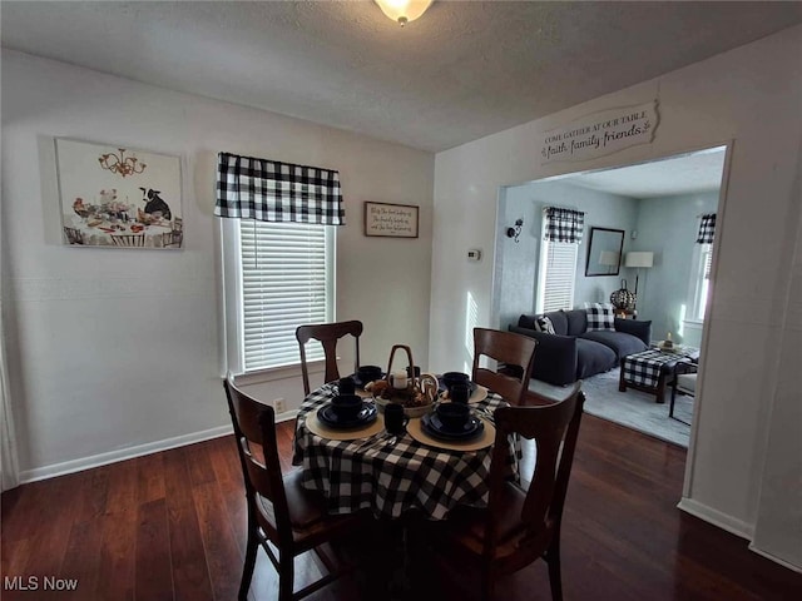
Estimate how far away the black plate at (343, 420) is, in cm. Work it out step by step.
Opposite edges: (317, 417), (377, 415)
Actual size ~ 24.0 cm
Size in pixels = sqrt((377 - 317)**2 + (417 - 415)**2) = 60 px
Focal length ~ 370 px
Distance = focal length * actual size / size in pixels = 370 * 24.0 / 60 = 148.0 cm
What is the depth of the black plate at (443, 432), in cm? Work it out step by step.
Opposite edges: (422, 426), (483, 429)
Actual size ~ 23.1 cm
Size in pixels = sqrt((483 - 422)**2 + (429 - 426)**2) = 61 px
Distance = focal length * actual size / size in pixels = 370 * 23.1 / 61 = 140.1 cm
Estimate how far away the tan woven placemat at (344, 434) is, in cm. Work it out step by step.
Opposite edges: (305, 425), (384, 426)
Actual size ~ 30.6 cm
Size in pixels = sqrt((384 - 305)**2 + (426 - 425)**2) = 79 px
Distance = focal length * actual size / size in pixels = 370 * 30.6 / 79 = 143.3 cm
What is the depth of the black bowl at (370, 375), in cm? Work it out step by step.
Opposite edges: (355, 380), (380, 368)
Actual size ~ 14.8 cm
Size in pixels = sqrt((380 - 355)**2 + (380 - 368)**2) = 28 px
Distance = focal length * actual size / size in pixels = 370 * 14.8 / 28 = 195.6 cm
